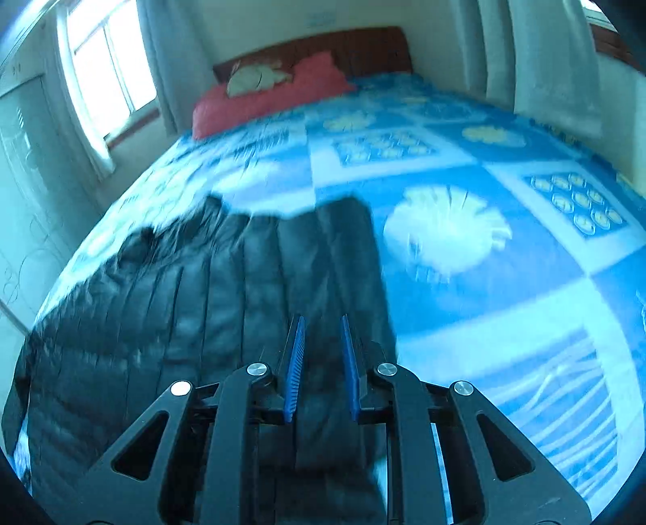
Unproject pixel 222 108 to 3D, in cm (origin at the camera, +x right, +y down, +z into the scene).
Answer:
(-47.5, -73.0, 95.2)

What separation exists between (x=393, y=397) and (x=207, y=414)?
0.06 meters

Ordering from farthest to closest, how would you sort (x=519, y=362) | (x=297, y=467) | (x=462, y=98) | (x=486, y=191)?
(x=462, y=98), (x=486, y=191), (x=519, y=362), (x=297, y=467)

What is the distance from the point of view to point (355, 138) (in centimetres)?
46.6

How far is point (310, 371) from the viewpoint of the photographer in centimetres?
14.4

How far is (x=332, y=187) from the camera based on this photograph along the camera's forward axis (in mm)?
344

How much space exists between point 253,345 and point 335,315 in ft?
0.20

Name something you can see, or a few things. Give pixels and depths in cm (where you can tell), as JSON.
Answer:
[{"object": "red pillow", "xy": [274, 92], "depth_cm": 92.8}, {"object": "jacket", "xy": [181, 303], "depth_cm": 20.1}, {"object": "wooden headboard", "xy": [355, 44]}]

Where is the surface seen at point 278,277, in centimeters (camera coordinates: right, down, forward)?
(-3.5, 1.2, 19.9)

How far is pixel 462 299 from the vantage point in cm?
18.3

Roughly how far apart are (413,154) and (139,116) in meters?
1.92

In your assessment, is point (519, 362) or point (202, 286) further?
point (202, 286)

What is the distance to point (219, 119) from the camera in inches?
37.41

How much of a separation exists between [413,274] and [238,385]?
18.1 cm

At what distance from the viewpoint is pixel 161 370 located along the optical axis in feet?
0.51

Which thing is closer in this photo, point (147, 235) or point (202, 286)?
point (202, 286)

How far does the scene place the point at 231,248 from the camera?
0.24 m

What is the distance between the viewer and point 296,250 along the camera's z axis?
21.5cm
